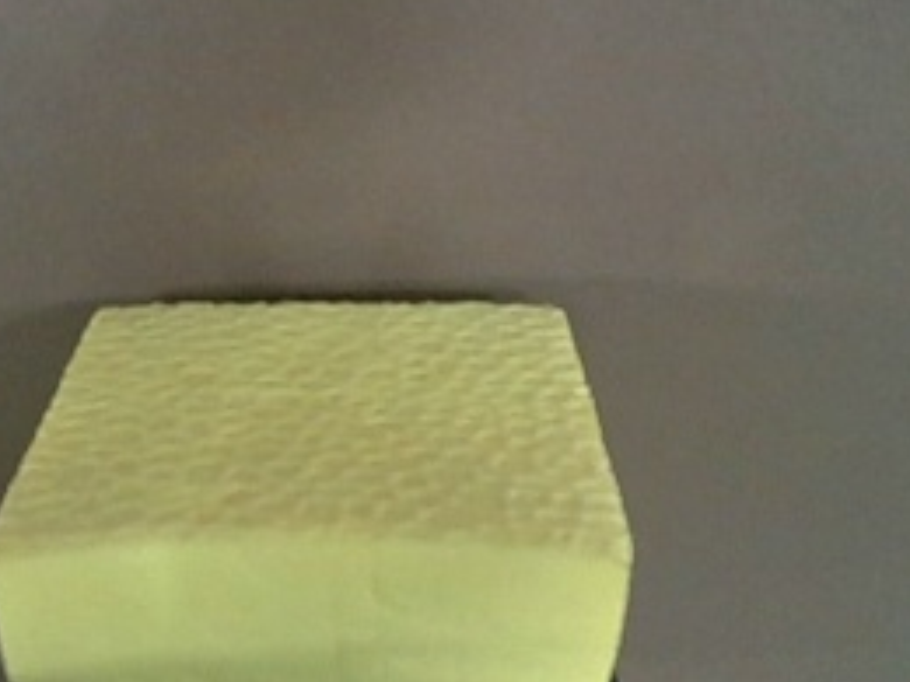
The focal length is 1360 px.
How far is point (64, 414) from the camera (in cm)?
13.8
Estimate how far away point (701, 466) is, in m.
0.201
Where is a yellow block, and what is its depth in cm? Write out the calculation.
Position in the image: (309, 561)
Opposite edges: (12, 678), (610, 678)
Size in the image = 610 - 12 = 598 px
Actual size ≈ 5.4 cm
Distance = focal length × actual size / size in the image = 1360 × 5.4 / 598 = 12.3 cm
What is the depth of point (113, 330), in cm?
15.6
